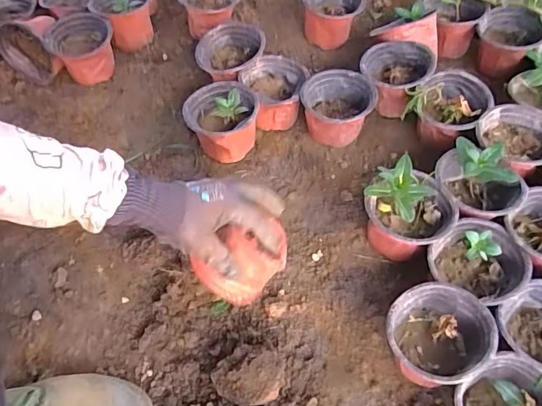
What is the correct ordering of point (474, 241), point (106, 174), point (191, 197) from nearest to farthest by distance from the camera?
point (106, 174) → point (191, 197) → point (474, 241)

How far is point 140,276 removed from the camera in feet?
1.809

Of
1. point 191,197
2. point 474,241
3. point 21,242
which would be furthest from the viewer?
point 21,242

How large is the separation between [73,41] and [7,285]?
41.3 cm

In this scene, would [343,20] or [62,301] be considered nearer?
[62,301]

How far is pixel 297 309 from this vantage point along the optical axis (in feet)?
1.705

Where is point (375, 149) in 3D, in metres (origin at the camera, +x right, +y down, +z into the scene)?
(0.148, -0.075, 0.660)

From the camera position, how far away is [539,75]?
616 millimetres

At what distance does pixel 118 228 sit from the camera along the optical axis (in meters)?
0.590

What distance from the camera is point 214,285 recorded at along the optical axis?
488mm

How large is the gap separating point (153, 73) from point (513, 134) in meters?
0.545

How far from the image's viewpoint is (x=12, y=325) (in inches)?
20.48

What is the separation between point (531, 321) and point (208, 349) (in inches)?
13.19

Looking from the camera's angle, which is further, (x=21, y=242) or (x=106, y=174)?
(x=21, y=242)

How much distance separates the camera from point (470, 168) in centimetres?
53.2

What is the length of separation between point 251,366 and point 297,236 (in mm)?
187

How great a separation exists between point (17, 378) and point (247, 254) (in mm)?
289

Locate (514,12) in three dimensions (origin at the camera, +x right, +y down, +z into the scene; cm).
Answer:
(37.0, -29.0, 72.3)

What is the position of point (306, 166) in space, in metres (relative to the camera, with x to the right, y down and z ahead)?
(0.049, -0.050, 0.647)

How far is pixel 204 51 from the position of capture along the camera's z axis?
27.24 inches

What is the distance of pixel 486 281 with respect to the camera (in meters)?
0.500

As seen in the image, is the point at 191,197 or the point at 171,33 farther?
the point at 171,33

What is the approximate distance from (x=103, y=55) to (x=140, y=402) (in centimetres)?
51.7
